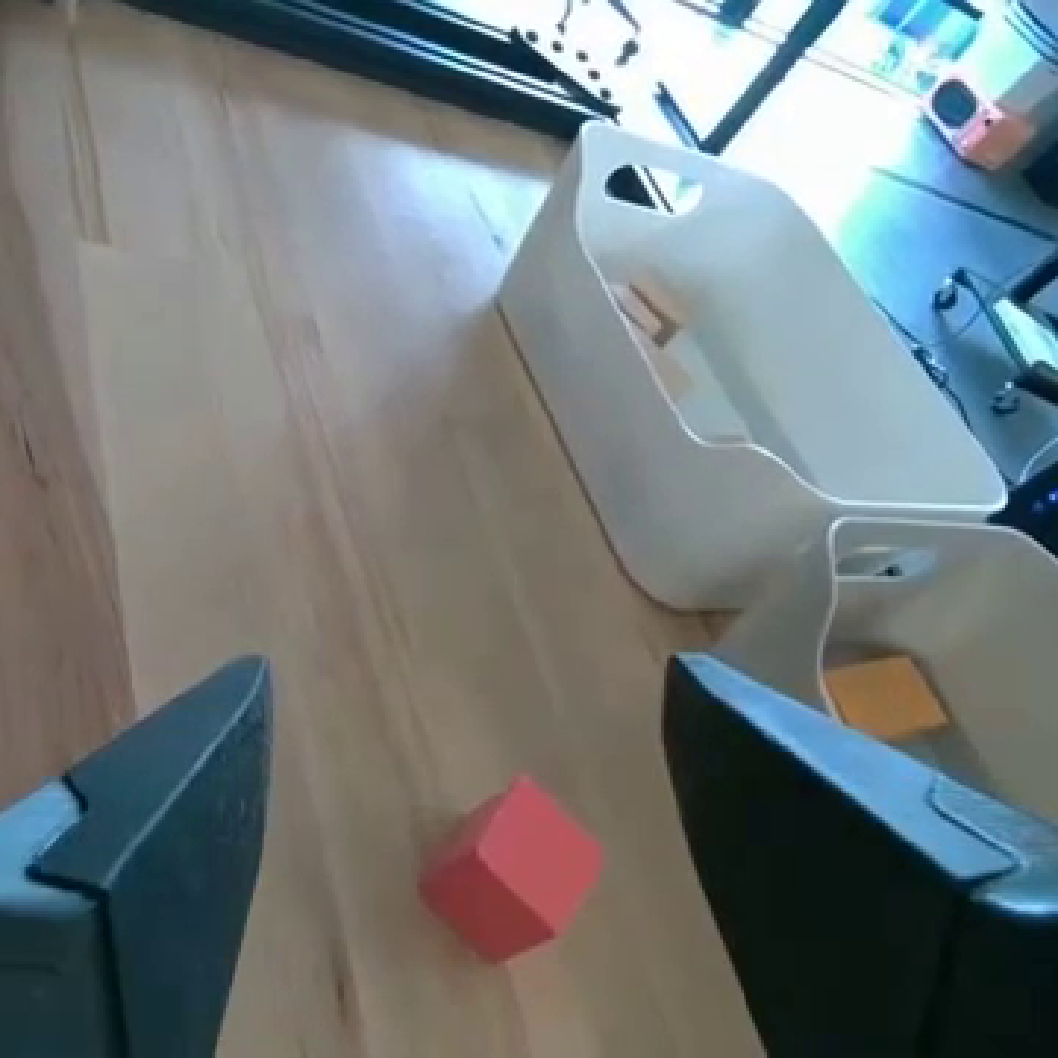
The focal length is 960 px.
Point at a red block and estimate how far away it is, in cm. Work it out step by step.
Position in the image: (509, 877)
Edge pixels: (458, 930), (570, 818)
Span in pixels = √((570 - 458)² + (930 - 818)²) = 158 px
Physical span ≈ 4.1 cm
Distance from the camera = focal length · physical span / span in pixels = 960 · 4.1 / 158 = 24.9 cm
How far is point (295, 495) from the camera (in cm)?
31.1
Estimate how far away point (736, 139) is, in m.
3.42
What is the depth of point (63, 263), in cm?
32.5
